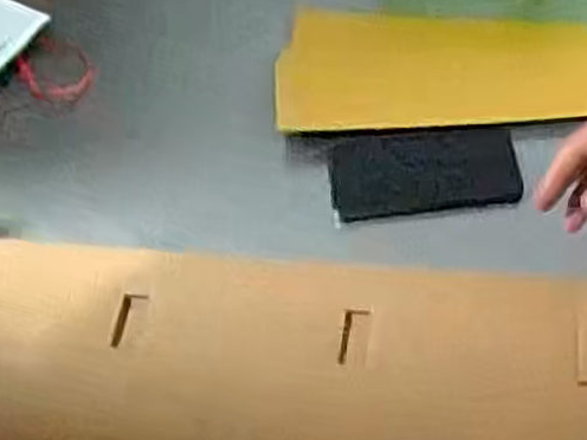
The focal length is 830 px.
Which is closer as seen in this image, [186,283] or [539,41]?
[186,283]

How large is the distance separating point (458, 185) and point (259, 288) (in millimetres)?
219

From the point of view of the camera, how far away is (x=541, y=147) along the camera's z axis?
2.254 feet

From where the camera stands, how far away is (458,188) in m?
0.680

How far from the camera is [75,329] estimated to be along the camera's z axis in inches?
21.76

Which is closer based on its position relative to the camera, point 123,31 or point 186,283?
point 186,283

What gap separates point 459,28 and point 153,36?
0.965 ft

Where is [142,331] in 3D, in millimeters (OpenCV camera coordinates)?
(-94, 72, 548)

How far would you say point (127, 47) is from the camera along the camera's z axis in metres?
0.837

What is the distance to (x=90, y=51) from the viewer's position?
2.701 ft

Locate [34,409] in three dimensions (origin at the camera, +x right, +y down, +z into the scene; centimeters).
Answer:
(-15.4, 11.7, 52.8)

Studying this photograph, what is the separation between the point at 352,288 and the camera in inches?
21.17

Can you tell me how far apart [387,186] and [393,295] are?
0.555ft

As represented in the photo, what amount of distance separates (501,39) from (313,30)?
18.3 centimetres

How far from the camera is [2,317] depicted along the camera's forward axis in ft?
1.847

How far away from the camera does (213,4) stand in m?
0.865

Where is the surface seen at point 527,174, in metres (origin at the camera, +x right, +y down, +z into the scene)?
(0.197, -0.039, 0.682)

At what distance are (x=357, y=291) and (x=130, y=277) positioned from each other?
0.147 meters

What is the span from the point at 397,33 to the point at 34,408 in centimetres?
47.0

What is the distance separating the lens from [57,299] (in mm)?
563
